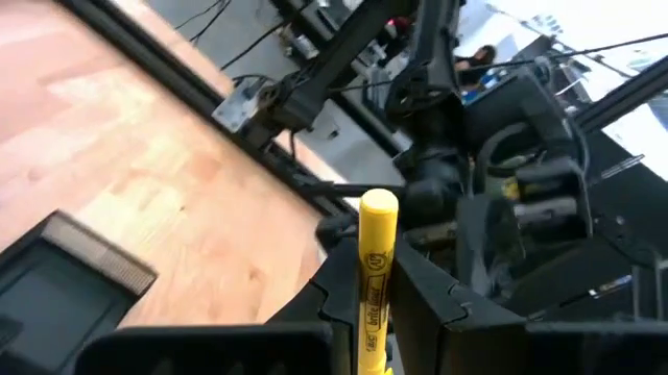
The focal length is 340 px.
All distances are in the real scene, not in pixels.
Operator: Between the spot at pixel (209, 191) and the spot at pixel (151, 263), what's the distance? Round it.
Robot: approx. 15 centimeters
Operator: Estimate how far from the lens the pen near (377, 273) is. Round it.
Robot: approx. 9 centimeters
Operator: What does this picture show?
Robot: A black gripper holds a yellow highlighter near a light wooden tabletop, with a black robot arm and cables in the background.
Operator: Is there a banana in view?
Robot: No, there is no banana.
Operator: Which of these two is further from the camera: the spot at pixel (404, 309), the spot at pixel (151, 263)?
Robot: the spot at pixel (151, 263)
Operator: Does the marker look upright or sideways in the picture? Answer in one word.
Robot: Upright
